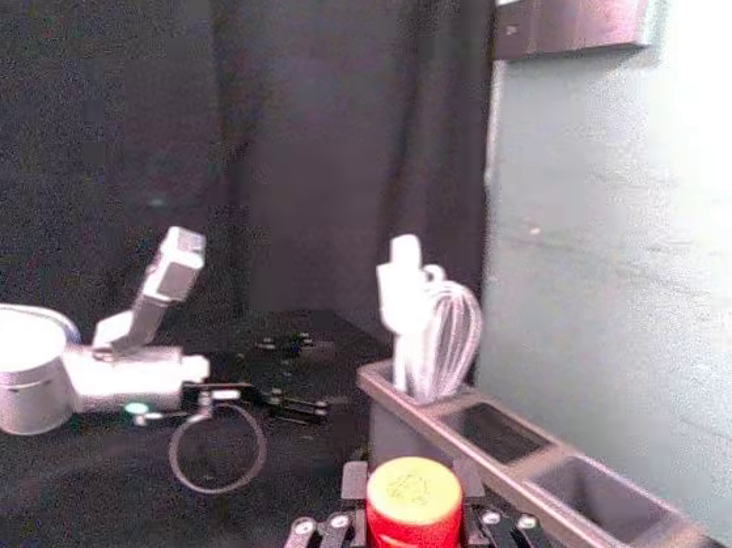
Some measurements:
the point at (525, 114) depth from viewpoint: 93.0 cm
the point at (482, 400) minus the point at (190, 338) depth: -50.9 cm
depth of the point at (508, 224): 99.2 cm
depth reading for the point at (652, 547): 23.2 cm
